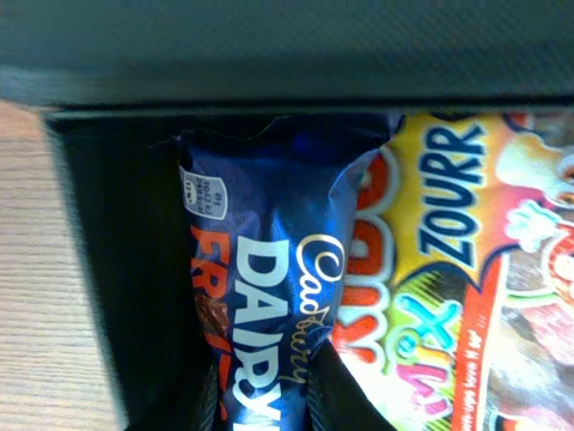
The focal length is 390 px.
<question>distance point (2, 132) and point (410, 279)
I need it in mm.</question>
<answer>Around 146 millimeters, point to point.</answer>
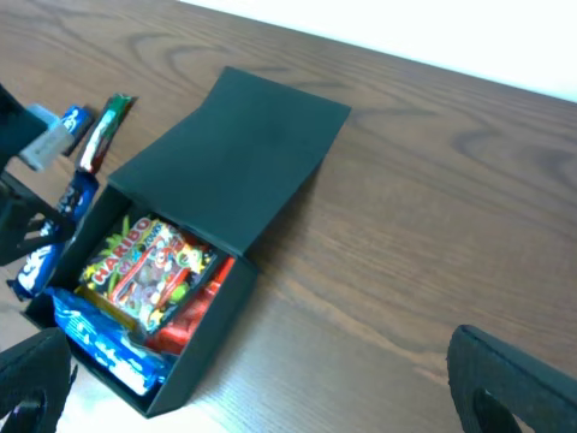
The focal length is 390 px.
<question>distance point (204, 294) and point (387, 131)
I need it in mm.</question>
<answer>Around 297 millimeters, point to point.</answer>
